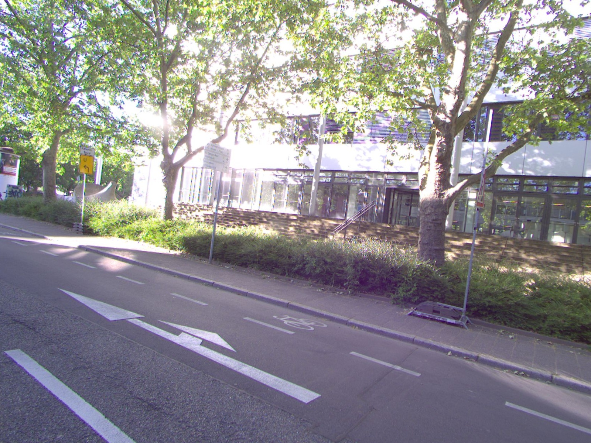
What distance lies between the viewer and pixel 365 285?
29.8 feet

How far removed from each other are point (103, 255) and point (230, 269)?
3.97 metres

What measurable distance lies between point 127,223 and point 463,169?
16.7m

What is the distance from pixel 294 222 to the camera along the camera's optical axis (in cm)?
1958

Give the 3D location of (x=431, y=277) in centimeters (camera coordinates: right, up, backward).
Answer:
(302, -120, -783)

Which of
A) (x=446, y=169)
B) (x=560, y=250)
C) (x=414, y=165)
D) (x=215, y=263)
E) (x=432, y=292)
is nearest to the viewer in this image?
(x=432, y=292)

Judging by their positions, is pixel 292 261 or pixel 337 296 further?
pixel 292 261

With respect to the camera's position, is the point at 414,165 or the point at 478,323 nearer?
the point at 478,323

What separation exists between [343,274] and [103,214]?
1133 centimetres

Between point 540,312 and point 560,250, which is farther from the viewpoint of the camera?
point 560,250

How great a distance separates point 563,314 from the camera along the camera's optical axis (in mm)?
6468

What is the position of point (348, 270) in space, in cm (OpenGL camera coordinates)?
(129, -113, -875)

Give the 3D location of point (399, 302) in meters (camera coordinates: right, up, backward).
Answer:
(2.35, -1.76, -8.03)

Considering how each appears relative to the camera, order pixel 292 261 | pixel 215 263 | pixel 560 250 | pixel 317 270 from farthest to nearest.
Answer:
pixel 560 250, pixel 215 263, pixel 292 261, pixel 317 270

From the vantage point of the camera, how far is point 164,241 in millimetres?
13196

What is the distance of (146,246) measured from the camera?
1373cm

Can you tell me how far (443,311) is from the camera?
274 inches

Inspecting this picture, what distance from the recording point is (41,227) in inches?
681

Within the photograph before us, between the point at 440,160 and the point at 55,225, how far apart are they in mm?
17661

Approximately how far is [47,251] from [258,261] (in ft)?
19.4

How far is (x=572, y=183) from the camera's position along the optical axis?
20434 mm

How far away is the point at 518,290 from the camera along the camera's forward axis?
7309mm

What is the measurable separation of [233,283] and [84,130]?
17.8m
